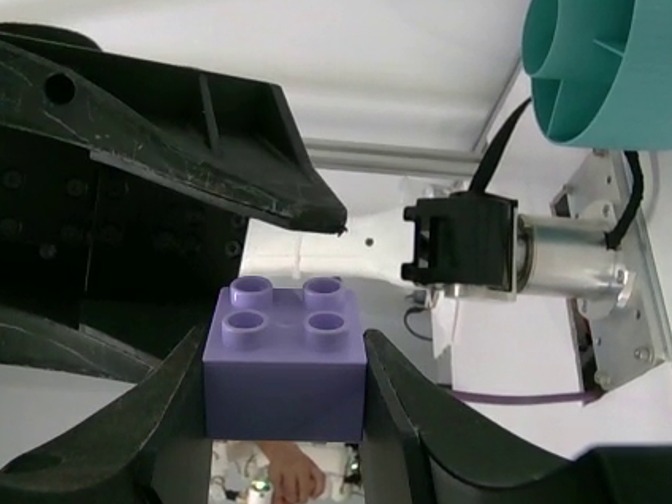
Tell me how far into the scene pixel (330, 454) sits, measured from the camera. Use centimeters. The camera sees pixel (330, 454) at a depth of 119.7cm.
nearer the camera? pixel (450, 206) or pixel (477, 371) Between pixel (450, 206) and pixel (477, 371), the one closer to the camera is pixel (450, 206).
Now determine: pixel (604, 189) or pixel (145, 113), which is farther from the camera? Between pixel (604, 189) and pixel (145, 113), the one lying at greater depth is pixel (604, 189).
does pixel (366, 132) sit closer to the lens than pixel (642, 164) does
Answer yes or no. No.
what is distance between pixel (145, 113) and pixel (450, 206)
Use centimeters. A string stretched from pixel (145, 113) to pixel (450, 206) would measure 33.5cm.
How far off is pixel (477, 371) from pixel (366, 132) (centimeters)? Pixel (477, 371) lies at a distance from pixel (366, 132) of about 37.9cm.
